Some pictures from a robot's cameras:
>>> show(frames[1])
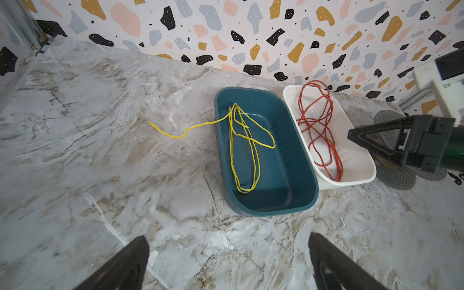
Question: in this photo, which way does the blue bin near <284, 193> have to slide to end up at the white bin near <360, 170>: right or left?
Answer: Right

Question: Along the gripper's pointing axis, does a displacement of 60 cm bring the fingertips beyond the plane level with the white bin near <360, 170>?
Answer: Yes

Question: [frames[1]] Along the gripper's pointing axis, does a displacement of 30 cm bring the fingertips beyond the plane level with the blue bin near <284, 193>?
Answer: Yes

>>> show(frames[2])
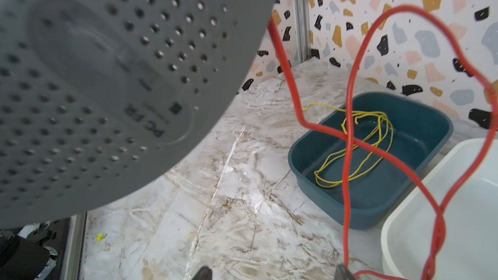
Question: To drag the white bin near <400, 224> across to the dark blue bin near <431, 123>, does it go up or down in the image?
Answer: Up

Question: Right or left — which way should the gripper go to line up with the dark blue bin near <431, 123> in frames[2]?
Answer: Right

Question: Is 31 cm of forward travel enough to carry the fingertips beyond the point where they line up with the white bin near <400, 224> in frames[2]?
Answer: Yes

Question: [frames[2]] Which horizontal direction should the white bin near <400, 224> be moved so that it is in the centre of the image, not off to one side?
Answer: Left

